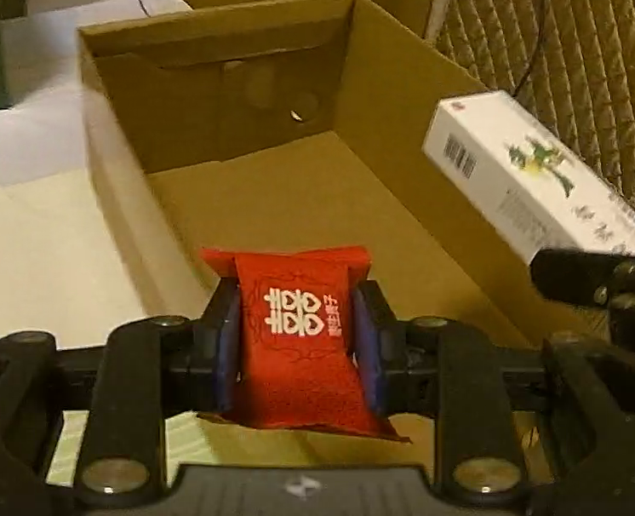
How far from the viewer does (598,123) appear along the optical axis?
0.715 metres

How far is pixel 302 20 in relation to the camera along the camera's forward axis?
42.5 cm

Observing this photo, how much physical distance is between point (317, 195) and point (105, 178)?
6.52 inches

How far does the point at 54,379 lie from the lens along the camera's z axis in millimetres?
93

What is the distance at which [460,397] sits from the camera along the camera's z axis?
0.271 ft

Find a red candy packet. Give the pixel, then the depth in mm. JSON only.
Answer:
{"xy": [304, 346], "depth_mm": 139}

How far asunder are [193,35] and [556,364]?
14.14 inches

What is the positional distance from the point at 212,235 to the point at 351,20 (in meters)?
0.189

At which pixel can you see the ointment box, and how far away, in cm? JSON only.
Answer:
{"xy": [529, 175], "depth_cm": 22.8}

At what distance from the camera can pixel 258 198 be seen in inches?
18.01

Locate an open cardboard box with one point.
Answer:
(138, 141)

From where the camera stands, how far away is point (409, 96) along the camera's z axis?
0.425m

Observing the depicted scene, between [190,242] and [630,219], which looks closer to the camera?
[630,219]

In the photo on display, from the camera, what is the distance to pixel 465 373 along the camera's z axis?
0.089m

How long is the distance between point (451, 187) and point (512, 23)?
0.472 metres

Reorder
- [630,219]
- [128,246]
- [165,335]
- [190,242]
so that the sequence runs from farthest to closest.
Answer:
[190,242]
[128,246]
[630,219]
[165,335]

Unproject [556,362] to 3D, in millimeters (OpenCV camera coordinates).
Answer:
(36, 17, 92)

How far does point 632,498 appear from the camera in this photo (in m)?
0.057

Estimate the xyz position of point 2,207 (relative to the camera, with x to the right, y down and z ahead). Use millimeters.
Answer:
(-224, -29, 413)

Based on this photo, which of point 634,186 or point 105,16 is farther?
point 634,186
